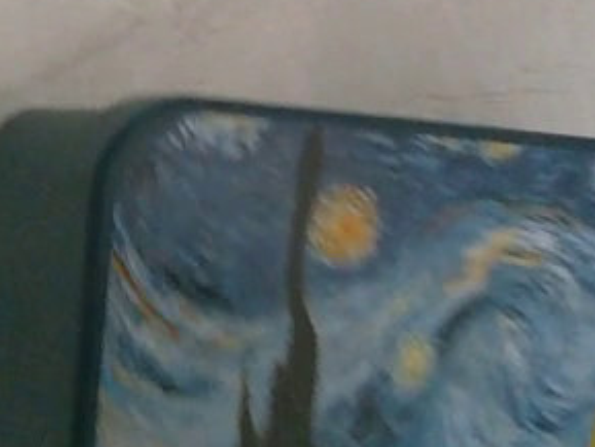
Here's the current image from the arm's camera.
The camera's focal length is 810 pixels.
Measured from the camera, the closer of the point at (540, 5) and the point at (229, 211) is the point at (229, 211).
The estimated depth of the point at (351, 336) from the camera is 12.9 centimetres.
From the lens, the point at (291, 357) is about 12.3 centimetres away.
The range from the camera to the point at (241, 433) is 11.9 centimetres.
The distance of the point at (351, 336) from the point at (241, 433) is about 2.3 centimetres.
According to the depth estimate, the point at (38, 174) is 13.1 centimetres from the camera.
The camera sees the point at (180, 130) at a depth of 10.7 centimetres.
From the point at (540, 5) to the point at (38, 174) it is 18.2 centimetres.
